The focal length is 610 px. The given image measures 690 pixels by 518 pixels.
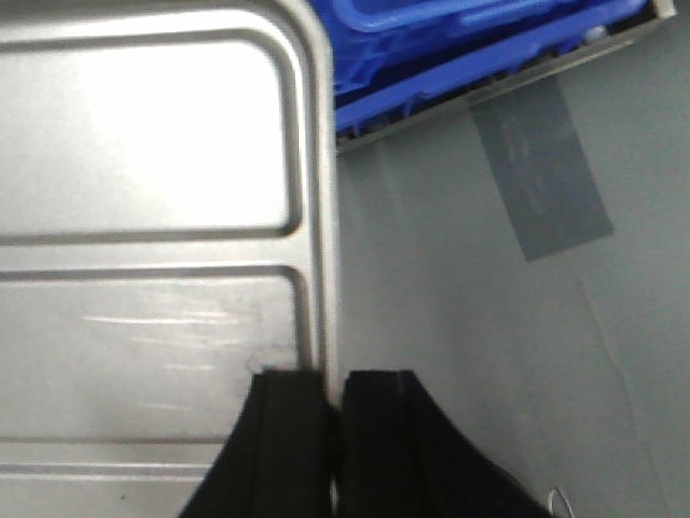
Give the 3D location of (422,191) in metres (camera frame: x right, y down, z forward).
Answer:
(0.129, -0.113, 1.021)

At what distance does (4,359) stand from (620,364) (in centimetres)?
94.1

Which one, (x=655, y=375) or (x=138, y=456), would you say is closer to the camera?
(x=138, y=456)

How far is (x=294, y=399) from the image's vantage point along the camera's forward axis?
4.21 inches

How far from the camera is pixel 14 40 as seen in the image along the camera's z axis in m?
0.13

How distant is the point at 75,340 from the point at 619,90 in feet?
3.28

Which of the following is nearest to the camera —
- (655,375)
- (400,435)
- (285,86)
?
(400,435)

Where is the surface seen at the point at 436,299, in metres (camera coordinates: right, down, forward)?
(0.144, 0.064, 0.975)

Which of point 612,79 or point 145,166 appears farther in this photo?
point 612,79

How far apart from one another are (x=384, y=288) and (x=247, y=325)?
2.938 ft

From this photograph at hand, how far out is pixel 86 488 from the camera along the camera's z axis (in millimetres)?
159

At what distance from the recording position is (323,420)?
0.329 ft

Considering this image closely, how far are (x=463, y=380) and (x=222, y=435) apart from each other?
0.91 metres

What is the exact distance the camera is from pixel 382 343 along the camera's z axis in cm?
111.2

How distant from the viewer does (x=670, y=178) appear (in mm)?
949

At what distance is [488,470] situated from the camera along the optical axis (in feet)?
0.28

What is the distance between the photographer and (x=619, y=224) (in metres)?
0.97

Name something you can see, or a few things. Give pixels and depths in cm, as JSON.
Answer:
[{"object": "tray", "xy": [116, 192], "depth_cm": 14.1}]
